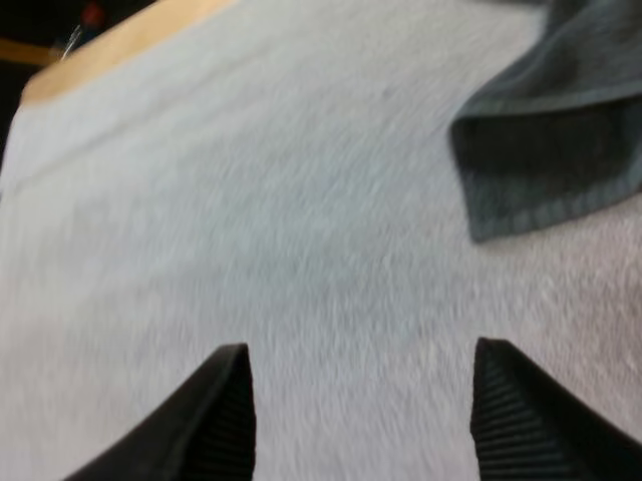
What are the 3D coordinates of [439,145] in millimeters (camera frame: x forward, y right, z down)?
(369, 67, -63)

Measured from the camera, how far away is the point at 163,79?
571 mm

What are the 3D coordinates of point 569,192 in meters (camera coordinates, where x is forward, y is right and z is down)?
(0.311, 0.122, -0.029)

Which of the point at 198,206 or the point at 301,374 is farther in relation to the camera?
the point at 198,206

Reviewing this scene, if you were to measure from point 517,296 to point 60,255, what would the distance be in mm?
448

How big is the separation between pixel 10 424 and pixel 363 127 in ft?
1.386

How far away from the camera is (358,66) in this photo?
428mm

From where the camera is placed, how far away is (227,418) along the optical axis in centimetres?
10.5

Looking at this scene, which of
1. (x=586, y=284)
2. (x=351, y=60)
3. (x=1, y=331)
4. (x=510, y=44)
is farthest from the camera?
(x=1, y=331)

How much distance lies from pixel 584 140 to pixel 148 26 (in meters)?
0.465

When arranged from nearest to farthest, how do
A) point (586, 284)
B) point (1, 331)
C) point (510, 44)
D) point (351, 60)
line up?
point (586, 284) < point (510, 44) < point (351, 60) < point (1, 331)

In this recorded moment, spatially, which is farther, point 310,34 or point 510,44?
point 310,34

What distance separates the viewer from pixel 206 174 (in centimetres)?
49.5

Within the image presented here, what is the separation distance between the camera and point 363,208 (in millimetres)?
390

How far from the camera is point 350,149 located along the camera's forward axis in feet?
1.347

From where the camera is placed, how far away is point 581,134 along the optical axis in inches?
12.35

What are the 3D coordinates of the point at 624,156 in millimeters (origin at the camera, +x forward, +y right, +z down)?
(298, 143, -45)

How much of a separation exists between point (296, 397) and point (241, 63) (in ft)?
0.929

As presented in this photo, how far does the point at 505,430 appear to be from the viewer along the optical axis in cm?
10.6

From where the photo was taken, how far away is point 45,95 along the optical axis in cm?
70.5

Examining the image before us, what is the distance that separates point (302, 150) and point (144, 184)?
177 millimetres

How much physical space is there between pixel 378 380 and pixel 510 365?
9.65 inches
